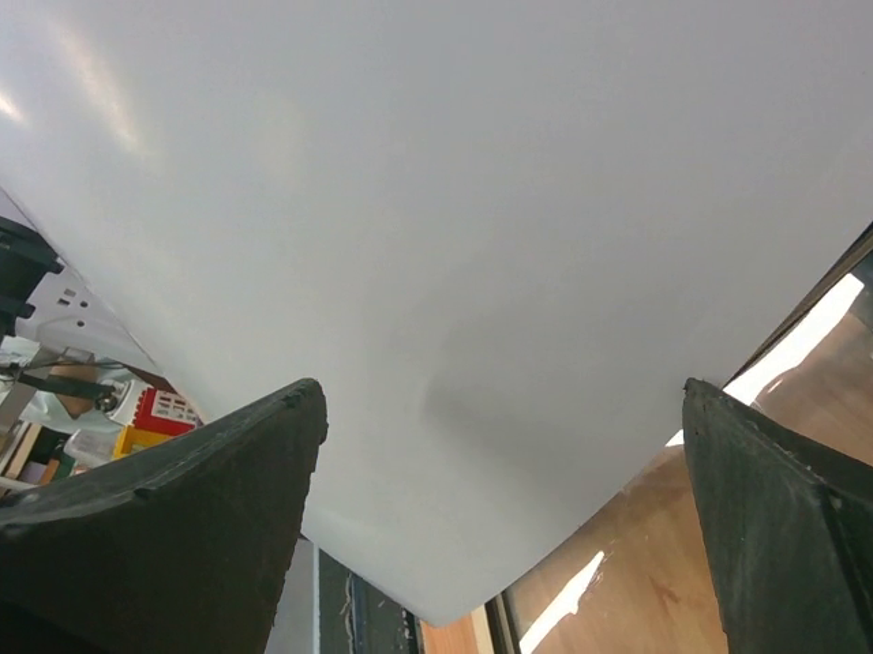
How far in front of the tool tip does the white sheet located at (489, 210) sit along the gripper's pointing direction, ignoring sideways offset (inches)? approximately 1.7 inches
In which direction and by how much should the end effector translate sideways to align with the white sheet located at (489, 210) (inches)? left by 0.1 inches
